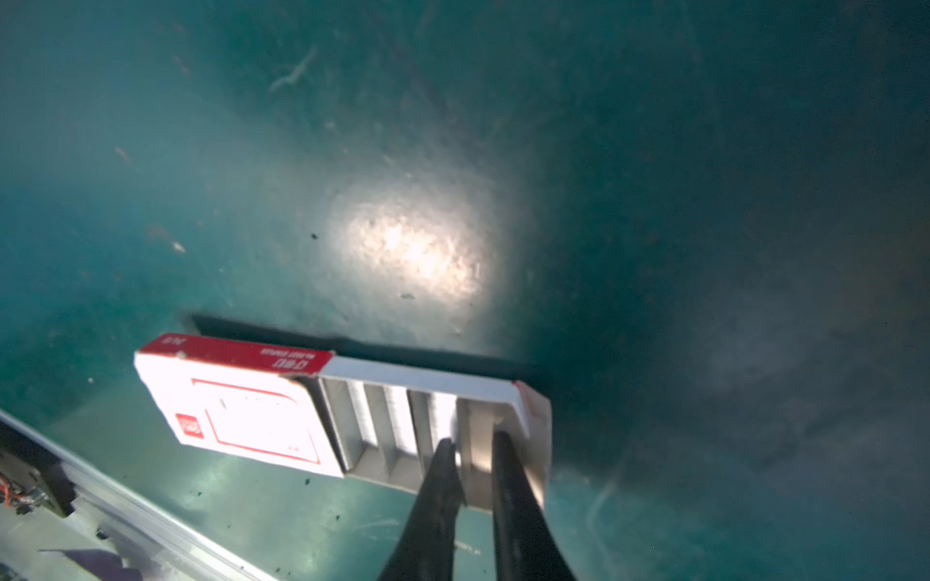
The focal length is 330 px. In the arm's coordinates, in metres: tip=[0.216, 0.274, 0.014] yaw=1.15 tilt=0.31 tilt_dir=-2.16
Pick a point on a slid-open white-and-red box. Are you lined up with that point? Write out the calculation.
Slid-open white-and-red box: at (321, 412)
Where the gripper would land: (464, 452)
Offset right in the image ≈ -0.040 m
Offset up in the image ≈ 0.012 m
Image right, in the arm's axes = (cos(yaw), sin(yaw)) = (cos(1.15), sin(1.15)) = (0.408, 0.913)
Image up, in the arm's axes = (-sin(yaw), cos(yaw)) = (-0.913, 0.408)
Move = offset right · image right + offset up · image up = -0.040 · (0.408, 0.913) + 0.012 · (-0.913, 0.408) = (-0.027, -0.032) m
New position = tip + move = (0.216, 0.274) + (-0.027, -0.032) = (0.189, 0.242) m
Distance to move = √((-0.027)² + (-0.032)²) = 0.042 m
Lined up (within 0.02 m)? 0.042 ≥ 0.02, so no
